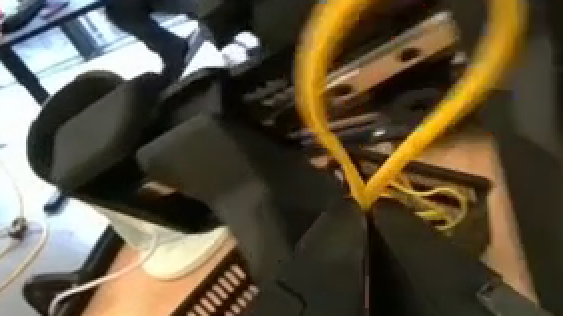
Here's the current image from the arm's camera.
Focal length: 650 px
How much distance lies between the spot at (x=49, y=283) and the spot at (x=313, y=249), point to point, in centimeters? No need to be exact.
It's about 65 cm.

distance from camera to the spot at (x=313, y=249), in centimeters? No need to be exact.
8 cm from the camera.

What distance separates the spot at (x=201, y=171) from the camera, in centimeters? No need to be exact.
It's about 16 cm away.

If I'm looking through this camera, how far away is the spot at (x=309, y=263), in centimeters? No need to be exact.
The depth is 8 cm.

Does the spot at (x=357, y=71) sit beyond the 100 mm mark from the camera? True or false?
true

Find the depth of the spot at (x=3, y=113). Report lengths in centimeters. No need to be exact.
About 438 cm.

